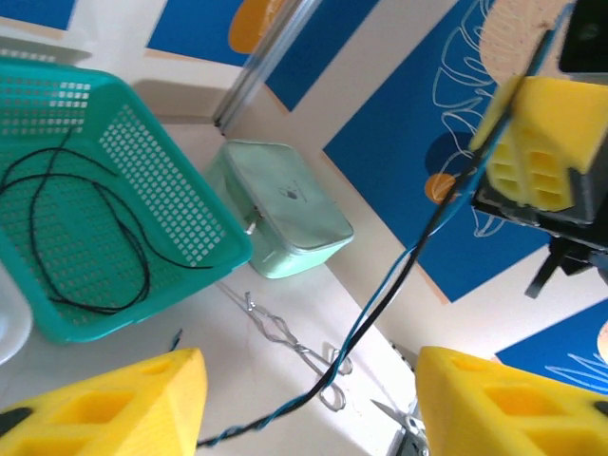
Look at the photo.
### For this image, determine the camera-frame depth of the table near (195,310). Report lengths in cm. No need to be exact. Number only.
51

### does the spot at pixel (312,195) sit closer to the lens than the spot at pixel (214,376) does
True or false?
false

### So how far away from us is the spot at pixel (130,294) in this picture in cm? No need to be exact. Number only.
46

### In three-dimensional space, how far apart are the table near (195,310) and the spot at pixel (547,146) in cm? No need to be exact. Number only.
46

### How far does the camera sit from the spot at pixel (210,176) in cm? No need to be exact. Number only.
66

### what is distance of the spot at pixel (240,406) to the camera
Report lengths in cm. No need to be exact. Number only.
47

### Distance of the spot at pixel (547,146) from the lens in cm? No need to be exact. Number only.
15

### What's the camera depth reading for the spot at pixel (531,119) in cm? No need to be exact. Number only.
14

